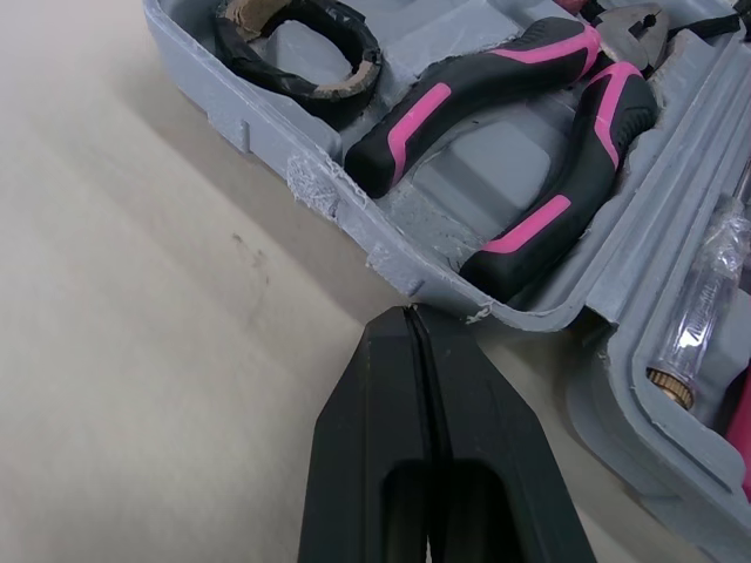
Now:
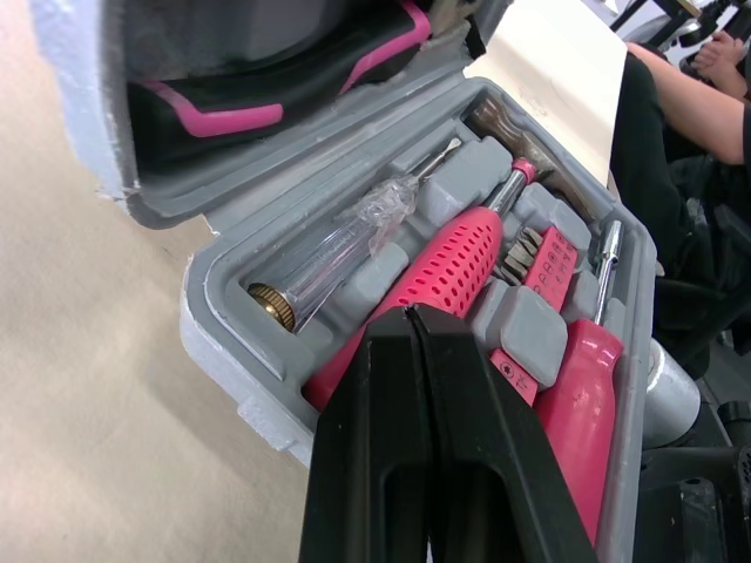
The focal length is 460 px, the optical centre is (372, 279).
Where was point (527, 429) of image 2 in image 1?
on the gripper
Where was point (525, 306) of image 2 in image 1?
out of view
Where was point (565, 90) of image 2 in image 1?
out of view
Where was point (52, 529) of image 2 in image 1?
out of view
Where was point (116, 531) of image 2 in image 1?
out of view
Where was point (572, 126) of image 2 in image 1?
out of view
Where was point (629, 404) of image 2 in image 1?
out of view
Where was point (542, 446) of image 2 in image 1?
on the gripper
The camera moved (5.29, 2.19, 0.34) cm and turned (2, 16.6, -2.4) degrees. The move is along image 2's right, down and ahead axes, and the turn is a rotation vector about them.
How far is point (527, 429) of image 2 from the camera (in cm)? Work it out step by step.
In image 1: it moves with the camera, so can't triangulate
Estimated depth ≈ 6.2 cm
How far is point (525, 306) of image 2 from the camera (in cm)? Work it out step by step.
In image 1: out of view, so can't triangulate
Estimated depth ≈ 13.9 cm
